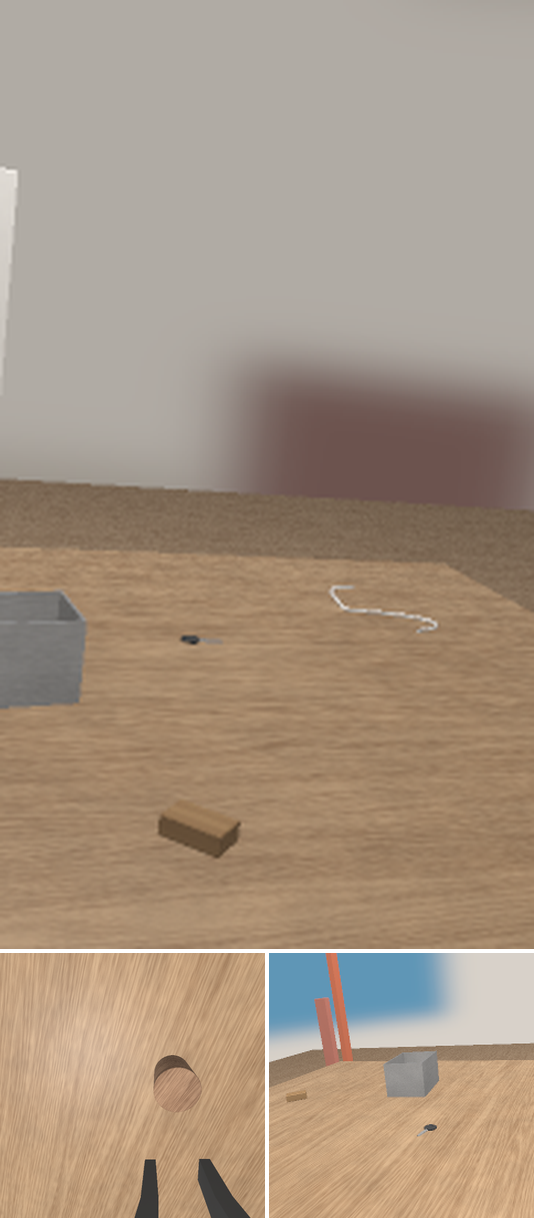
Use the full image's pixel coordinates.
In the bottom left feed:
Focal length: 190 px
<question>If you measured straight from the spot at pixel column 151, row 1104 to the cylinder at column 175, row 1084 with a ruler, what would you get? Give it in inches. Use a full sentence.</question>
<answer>In the real scene, the spot at pixel column 151, row 1104 and the cylinder at column 175, row 1084 are separated by 3.9 inches, point to point.</answer>
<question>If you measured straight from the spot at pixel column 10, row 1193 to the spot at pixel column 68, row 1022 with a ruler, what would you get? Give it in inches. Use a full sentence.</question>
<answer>In the real scene, the spot at pixel column 10, row 1193 and the spot at pixel column 68, row 1022 are separated by 13.9 inches, point to point.</answer>
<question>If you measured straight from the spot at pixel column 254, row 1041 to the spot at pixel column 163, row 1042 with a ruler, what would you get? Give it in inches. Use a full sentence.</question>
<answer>In the real scene, the spot at pixel column 254, row 1041 and the spot at pixel column 163, row 1042 are separated by 4.7 inches, point to point.</answer>
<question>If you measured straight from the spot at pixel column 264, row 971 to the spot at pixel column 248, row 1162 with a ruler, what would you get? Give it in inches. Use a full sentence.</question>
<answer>In the real scene, the spot at pixel column 264, row 971 and the spot at pixel column 248, row 1162 are separated by 10.9 inches, point to point.</answer>
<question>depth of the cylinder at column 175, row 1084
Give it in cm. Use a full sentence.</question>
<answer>The distance from the camera to the cylinder at column 175, row 1084 is 19.1 centimeters.</answer>
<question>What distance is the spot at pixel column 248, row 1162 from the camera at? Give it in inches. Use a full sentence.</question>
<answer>The range from the camera to the spot at pixel column 248, row 1162 is 11.6 inches.</answer>
